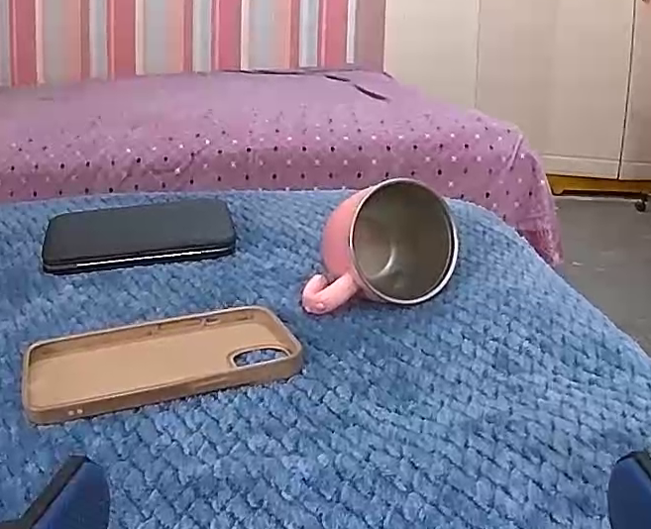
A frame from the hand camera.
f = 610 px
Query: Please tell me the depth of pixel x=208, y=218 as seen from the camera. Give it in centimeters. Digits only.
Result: 49.1
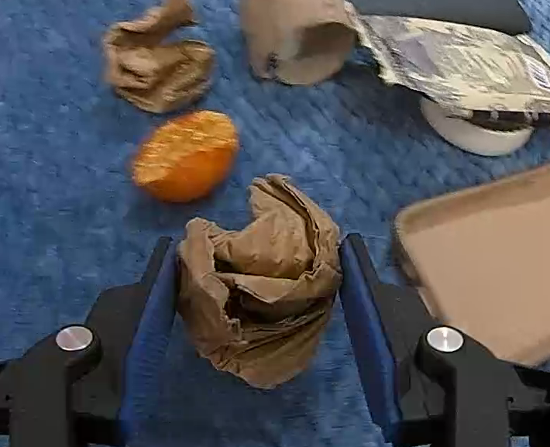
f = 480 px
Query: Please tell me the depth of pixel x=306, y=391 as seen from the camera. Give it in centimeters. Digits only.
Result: 13.8
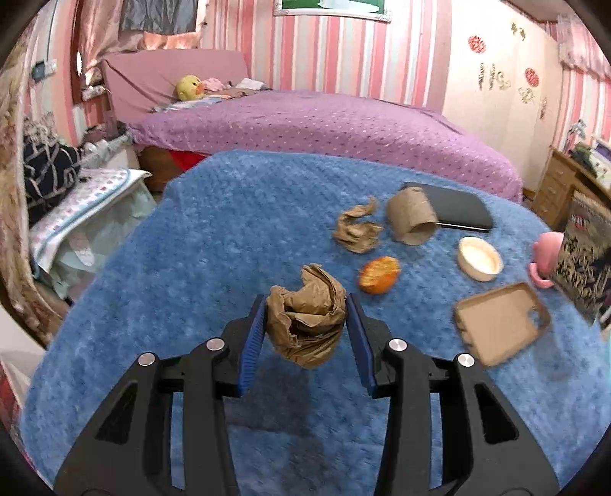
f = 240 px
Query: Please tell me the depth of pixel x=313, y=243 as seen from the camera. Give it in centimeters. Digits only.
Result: 24.5
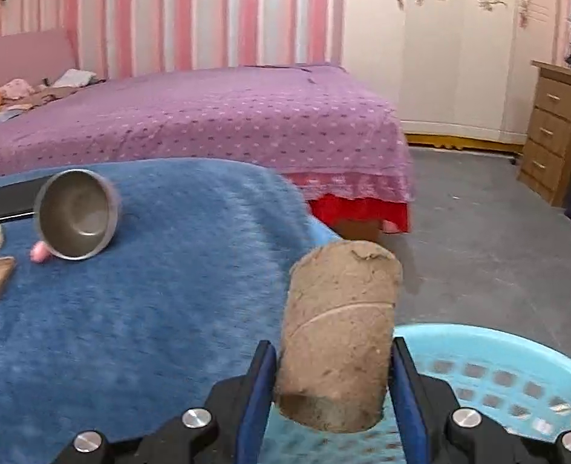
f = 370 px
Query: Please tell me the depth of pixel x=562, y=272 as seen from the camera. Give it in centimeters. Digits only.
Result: 109.6
